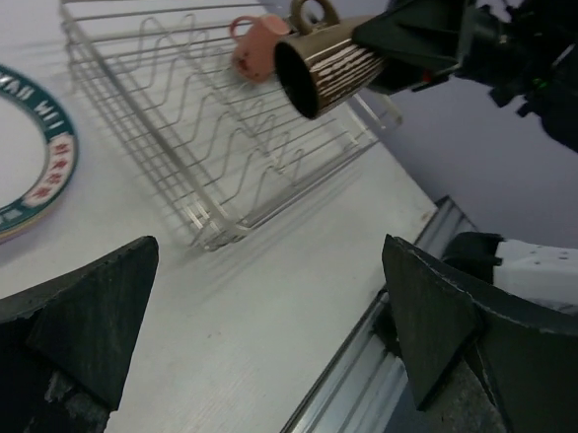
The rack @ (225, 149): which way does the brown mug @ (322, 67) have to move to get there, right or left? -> left
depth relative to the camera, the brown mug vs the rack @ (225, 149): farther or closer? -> closer
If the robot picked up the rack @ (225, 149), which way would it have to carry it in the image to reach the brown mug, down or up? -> up
